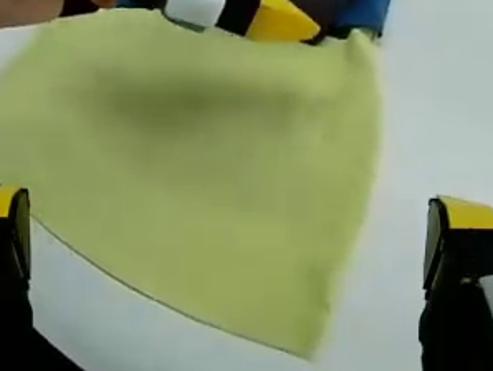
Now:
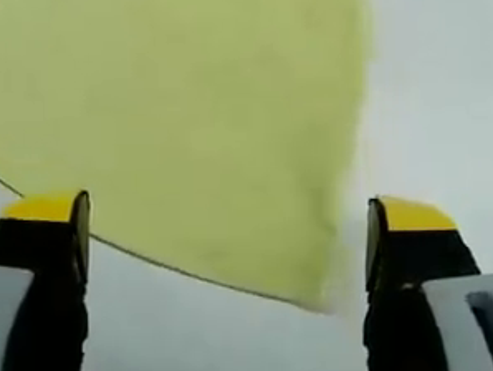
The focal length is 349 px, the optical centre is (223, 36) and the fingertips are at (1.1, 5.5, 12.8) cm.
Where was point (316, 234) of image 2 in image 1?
[315, 307]
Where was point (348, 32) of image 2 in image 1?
[362, 149]
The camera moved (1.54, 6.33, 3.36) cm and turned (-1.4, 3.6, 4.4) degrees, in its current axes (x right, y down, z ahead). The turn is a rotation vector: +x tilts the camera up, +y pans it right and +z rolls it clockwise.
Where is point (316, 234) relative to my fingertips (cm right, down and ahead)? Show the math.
Match in image 1: (315, 307)
Lens distortion: too large to triangulate
Estimated depth ≈ 11.6 cm
Right of the camera ≈ 3.6 cm
Down from the camera ≈ 7.6 cm
From the fingertips = (right, down, depth) - fingertips = (3.6, 7.6, 11.6) - (1.1, 5.5, 12.8) = (2.5, 2.1, -1.2) cm
Is that point where the fingertips would close? no
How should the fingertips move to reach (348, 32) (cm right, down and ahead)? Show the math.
Match in image 1: (362, 149)
Lens distortion: too large to triangulate
Estimated depth ≈ 17.5 cm
Right of the camera ≈ 6.5 cm
Down from the camera ≈ -0.2 cm
From the fingertips = (right, down, depth) - fingertips = (6.5, -0.2, 17.5) - (1.1, 5.5, 12.8) = (5.4, -5.7, 4.7) cm
Is that point where the fingertips would close? no
